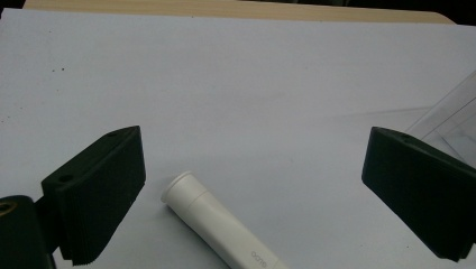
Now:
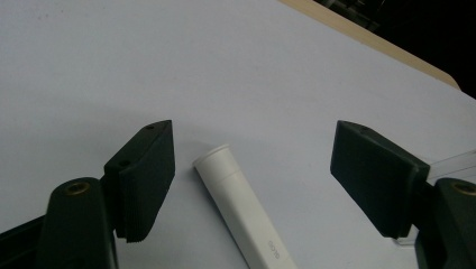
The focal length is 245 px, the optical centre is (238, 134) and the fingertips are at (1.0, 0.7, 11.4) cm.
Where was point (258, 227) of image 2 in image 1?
[237, 241]
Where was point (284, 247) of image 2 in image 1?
[272, 253]
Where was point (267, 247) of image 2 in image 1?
[251, 258]
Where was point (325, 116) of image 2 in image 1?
[299, 106]
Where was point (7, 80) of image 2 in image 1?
out of view
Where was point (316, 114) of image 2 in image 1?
[288, 108]
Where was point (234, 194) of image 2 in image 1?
[204, 216]
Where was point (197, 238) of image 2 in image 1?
out of view
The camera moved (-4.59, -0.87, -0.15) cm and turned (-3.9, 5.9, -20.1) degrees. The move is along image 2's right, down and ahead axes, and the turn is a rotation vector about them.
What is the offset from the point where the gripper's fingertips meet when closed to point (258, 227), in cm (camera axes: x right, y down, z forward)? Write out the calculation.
Same point in image 1: (237, 241)
Lens distortion: small
Corrected for the turn = (237, 241) rotated by (3.9, -5.9, 20.1) degrees = (179, 212)
Disparity in x = 179 − 258 = -79 px
Pixels from centre = 179 − 238 = -59 px
Depth = (focal length × move right − pixels from centre × move ahead) ÷ disparity = (245 × (-4.59) − (-59) × (-0.15)) ÷ (-79) = (-1124.55 − 8.85) ÷ (-79) = -1133.4 ÷ (-79) = 14.3 cm
Right of the camera = (x − centre x) × depth ÷ focal length = (258 − 238) × 14.3 ÷ 245 = 1.2 cm
Down from the camera = (y − centre y) × depth ÷ focal length = (227 − 134) × 14.3 ÷ 245 = 5.4 cm
Offset = (right, down, depth) − fingertips = (1.2, 5.4, 14.3) − (1.0, 0.7, 11.4) = (0.2, 4.7, 2.9) cm
If I closed now, would that point be between the fingertips? no
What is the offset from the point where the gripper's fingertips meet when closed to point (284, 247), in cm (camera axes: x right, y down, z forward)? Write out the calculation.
Same point in image 1: (272, 253)
Lens distortion: small
Corrected for the turn = (272, 253) rotated by (3.9, -5.9, 20.1) degrees = (208, 233)
Disparity in x = 208 − 284 = -76 px
Pixels from centre = 208 − 238 = -30 px
Depth = (focal length × move right − pixels from centre × move ahead) ÷ disparity = (245 × (-4.59) − (-30) × (-0.15)) ÷ (-76) = (-1124.55 − 4.5) ÷ (-76) = -1129.05 ÷ (-76) = 14.9 cm
Right of the camera = (x − centre x) × depth ÷ focal length = (284 − 238) × 14.9 ÷ 245 = 2.8 cm
Down from the camera = (y − centre y) × depth ÷ focal length = (247 − 134) × 14.9 ÷ 245 = 6.9 cm
Offset = (right, down, depth) − fingertips = (2.8, 6.9, 14.9) − (1.0, 0.7, 11.4) = (1.8, 6.2, 3.5) cm
If I closed now, would that point be between the fingertips? no
